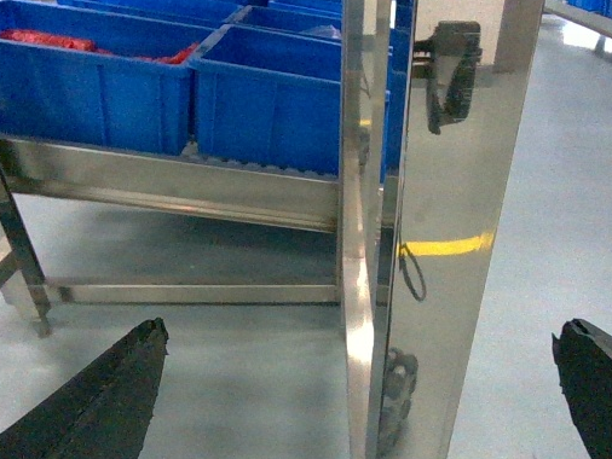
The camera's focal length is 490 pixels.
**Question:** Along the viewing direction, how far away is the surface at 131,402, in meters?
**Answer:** around 0.088m

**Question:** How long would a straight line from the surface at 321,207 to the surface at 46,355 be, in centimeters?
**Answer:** around 55.7cm

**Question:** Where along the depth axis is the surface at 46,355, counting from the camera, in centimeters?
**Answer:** around 86.5cm

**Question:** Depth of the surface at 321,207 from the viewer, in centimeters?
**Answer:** around 88.7cm

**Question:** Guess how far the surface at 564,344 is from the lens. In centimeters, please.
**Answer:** around 9.7cm

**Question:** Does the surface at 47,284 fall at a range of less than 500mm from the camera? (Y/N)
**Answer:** N

